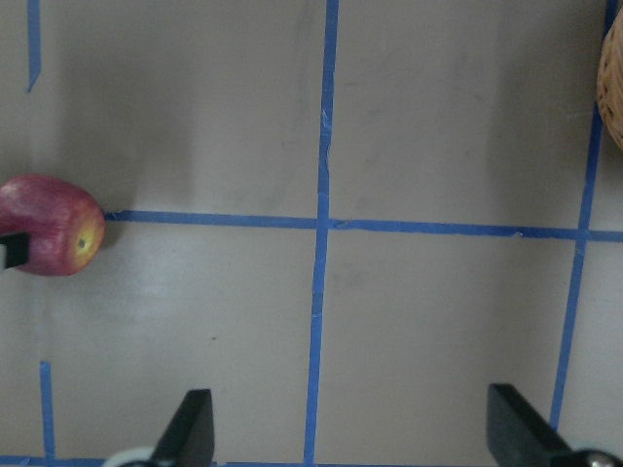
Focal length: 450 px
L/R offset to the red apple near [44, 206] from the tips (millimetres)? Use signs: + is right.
-214
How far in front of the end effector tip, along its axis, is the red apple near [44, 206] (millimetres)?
185
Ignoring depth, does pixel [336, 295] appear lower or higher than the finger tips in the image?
higher
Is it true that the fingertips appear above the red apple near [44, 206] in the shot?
no
